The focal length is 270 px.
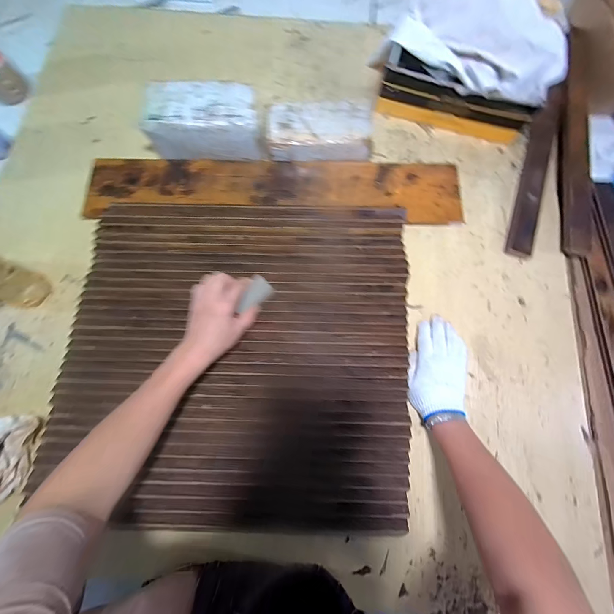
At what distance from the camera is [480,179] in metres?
0.56

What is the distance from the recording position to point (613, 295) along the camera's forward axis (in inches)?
19.56

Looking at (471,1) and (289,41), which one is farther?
(289,41)

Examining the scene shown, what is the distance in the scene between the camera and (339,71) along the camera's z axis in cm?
62.8

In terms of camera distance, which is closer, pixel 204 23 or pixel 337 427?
pixel 337 427

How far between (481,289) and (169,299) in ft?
1.88

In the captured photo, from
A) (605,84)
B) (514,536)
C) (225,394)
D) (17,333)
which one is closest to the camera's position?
(514,536)

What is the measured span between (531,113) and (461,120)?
12.3 centimetres

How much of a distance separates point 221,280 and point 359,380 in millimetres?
270

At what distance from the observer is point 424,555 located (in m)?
0.41

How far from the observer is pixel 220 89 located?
19.34 inches

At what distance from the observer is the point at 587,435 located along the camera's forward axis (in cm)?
45.7

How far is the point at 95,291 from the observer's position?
462 millimetres

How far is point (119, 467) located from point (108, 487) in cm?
2.0

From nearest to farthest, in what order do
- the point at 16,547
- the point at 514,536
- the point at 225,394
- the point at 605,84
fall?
the point at 16,547, the point at 514,536, the point at 225,394, the point at 605,84

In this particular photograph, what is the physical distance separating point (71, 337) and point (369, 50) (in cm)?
87.3

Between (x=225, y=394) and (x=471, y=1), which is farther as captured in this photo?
(x=471, y=1)

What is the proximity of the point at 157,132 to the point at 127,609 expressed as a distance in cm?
65.1

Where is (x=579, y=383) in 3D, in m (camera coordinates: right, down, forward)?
(0.480, 0.135, 0.474)

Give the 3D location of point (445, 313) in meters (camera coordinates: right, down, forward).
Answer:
(0.260, 0.011, 0.505)

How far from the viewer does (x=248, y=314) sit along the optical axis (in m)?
0.42

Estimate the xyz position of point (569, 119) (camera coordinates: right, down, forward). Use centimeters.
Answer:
(55.7, -39.8, 57.3)

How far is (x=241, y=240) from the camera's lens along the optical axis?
49.4cm
